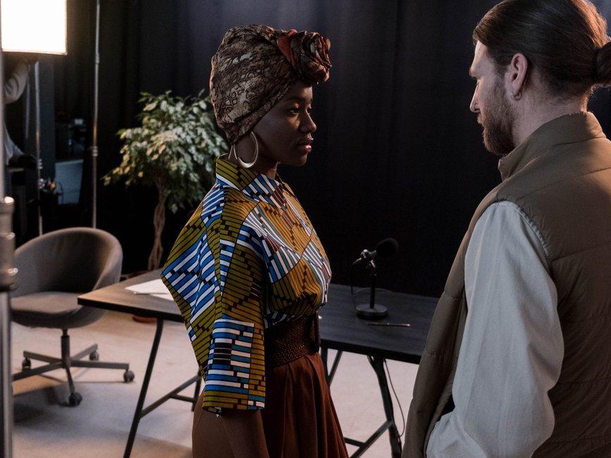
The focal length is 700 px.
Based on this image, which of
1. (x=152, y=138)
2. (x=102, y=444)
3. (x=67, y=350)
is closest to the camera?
(x=102, y=444)

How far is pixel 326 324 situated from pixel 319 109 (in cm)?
265

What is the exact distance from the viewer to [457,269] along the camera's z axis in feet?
3.75

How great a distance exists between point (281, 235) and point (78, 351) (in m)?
3.20

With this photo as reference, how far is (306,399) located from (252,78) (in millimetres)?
661

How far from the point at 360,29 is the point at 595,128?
3699mm

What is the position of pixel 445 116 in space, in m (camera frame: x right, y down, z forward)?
(0.89, -0.72, 4.50)

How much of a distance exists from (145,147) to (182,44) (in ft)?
3.39

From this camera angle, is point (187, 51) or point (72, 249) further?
point (187, 51)

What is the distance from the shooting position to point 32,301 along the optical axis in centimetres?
350

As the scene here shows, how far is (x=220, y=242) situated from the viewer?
1264mm

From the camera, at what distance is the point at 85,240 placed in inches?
152

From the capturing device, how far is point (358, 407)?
3.61 metres

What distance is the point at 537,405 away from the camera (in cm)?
102

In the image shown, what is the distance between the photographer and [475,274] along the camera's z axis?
107cm

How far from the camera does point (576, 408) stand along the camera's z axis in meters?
1.11

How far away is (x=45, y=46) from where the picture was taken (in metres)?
4.16

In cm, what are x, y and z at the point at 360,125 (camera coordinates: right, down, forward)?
(37, -70, 476)

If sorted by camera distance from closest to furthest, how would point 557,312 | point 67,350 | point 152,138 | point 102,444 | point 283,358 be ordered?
point 557,312 < point 283,358 < point 102,444 < point 67,350 < point 152,138

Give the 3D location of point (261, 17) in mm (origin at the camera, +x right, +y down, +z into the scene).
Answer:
(-313, -1515, 4971)

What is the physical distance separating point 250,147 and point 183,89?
4.04m

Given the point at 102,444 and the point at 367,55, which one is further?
the point at 367,55

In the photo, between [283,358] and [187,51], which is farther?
[187,51]
